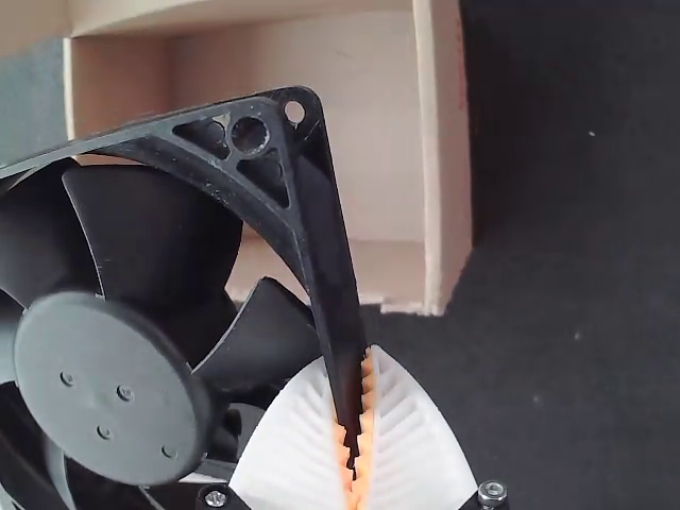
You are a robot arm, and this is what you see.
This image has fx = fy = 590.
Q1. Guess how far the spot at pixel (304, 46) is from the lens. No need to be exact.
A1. 288 millimetres

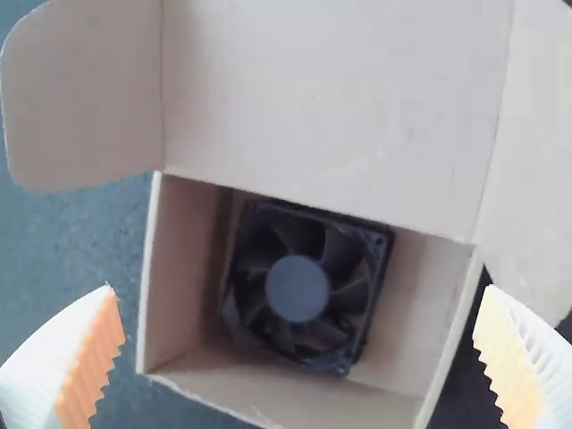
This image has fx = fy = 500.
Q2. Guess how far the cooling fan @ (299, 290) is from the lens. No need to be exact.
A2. 299 millimetres

